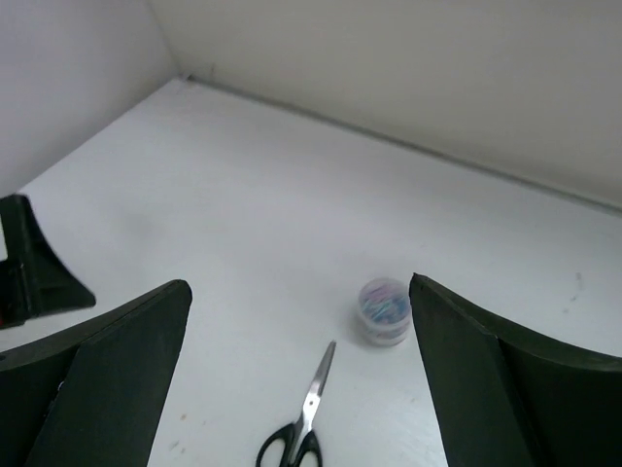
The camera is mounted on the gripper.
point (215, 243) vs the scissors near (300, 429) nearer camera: scissors near (300, 429)
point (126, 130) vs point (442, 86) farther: point (126, 130)
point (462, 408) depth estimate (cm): 9.9
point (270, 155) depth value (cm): 64.7
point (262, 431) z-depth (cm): 38.8
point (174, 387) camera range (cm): 42.5
